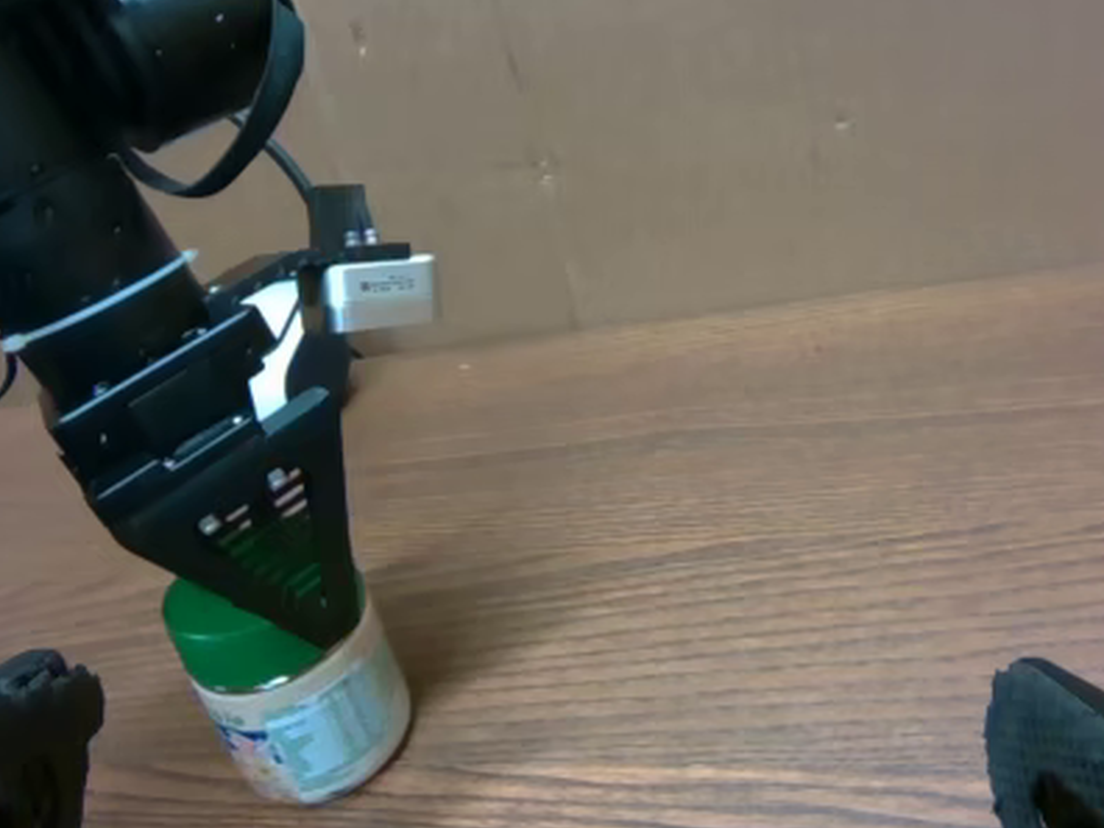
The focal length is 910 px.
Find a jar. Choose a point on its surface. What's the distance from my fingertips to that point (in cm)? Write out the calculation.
Where the fingertips would meet: at (556, 702), depth ≈ 9.5 cm
Jar: at (302, 698), depth ≈ 30.1 cm
Ahead = object depth - fingertip depth = 30.1 - 9.5 = 20.6 cm
Right of the fingertips ≈ -8.5 cm
Down from the fingertips ≈ 7.5 cm
Distance = sqrt(ahead^2 + right^2 + down^2) = sqrt(20.6^2 + (-8.5)^2 + 7.5^2) = 23.5 cm
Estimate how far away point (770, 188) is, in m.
0.59
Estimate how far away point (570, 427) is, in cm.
53.4
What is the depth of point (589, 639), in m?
0.37
